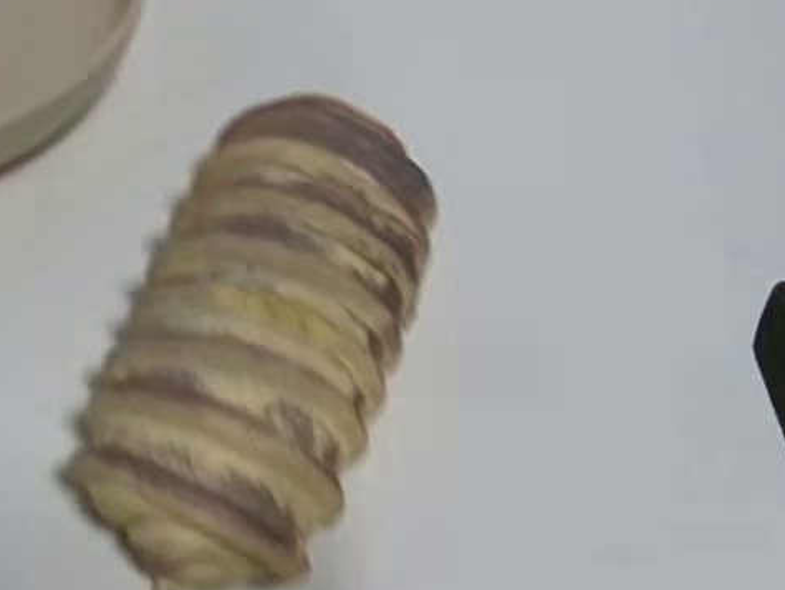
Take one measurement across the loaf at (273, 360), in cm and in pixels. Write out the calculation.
Physical size ~ 6.7 cm
Opposite edges: (130, 305), (383, 403)
Apparent size = sqrt((383 - 130)**2 + (403 - 305)**2) = 271 px
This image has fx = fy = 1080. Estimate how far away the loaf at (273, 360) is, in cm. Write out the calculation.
Distance from the camera = focal length * physical size / apparent size = 1080 * 6.7 / 271 = 26.7 cm
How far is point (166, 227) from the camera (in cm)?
32.3
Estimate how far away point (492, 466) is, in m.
0.30
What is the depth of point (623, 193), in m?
0.37
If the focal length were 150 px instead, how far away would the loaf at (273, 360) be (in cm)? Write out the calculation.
Distance from the camera = focal length * physical size / apparent size = 150 * 6.7 / 271 = 3.7 cm
